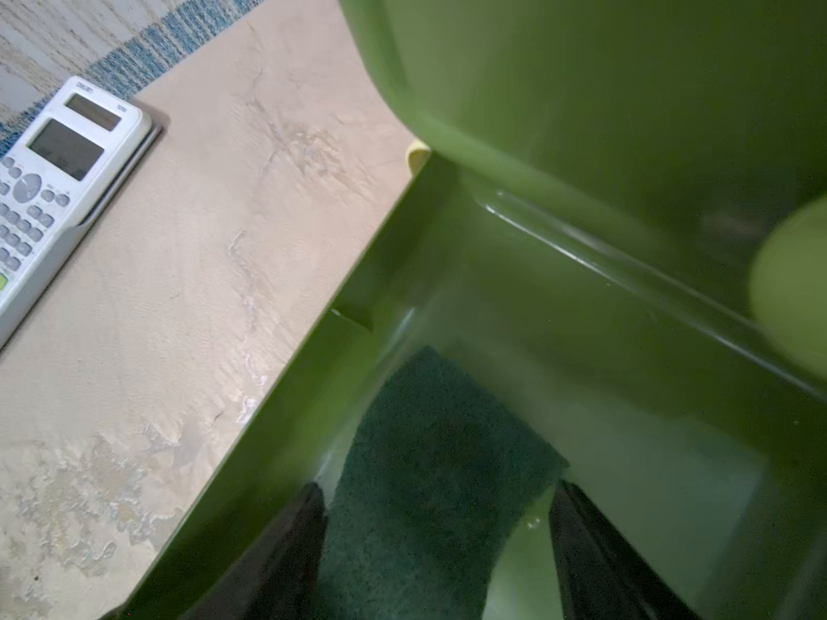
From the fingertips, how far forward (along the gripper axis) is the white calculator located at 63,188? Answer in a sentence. The approach-axis offset between the TCP and the white calculator located at 63,188 is 15.5 cm.
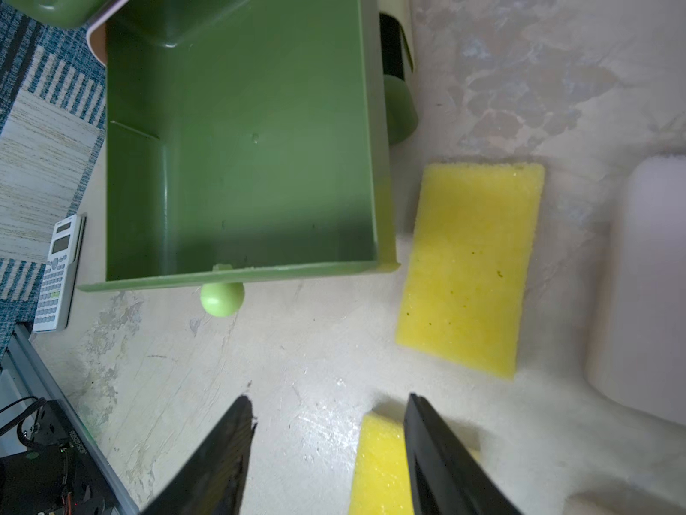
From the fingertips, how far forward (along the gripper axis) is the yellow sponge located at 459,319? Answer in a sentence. The approach-axis offset between the TCP and the yellow sponge located at 459,319 is 7.7 cm.
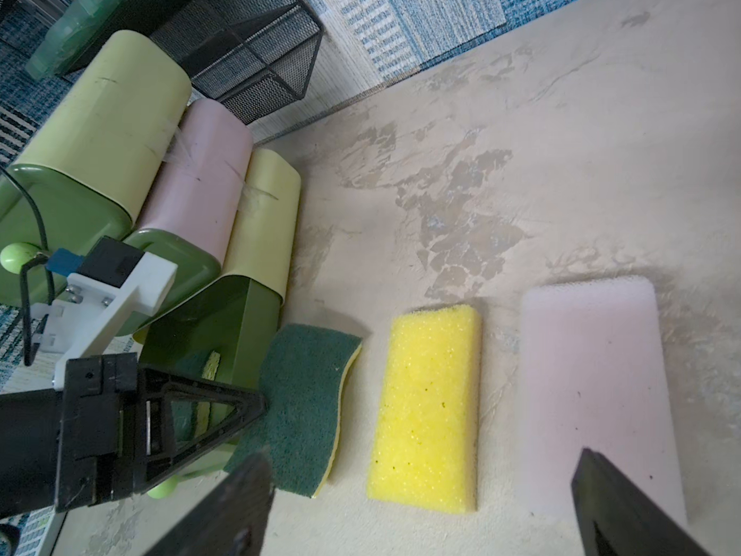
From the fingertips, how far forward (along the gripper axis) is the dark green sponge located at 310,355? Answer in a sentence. The approach-axis offset between the TCP and the dark green sponge located at 310,355 is 18.3 cm.
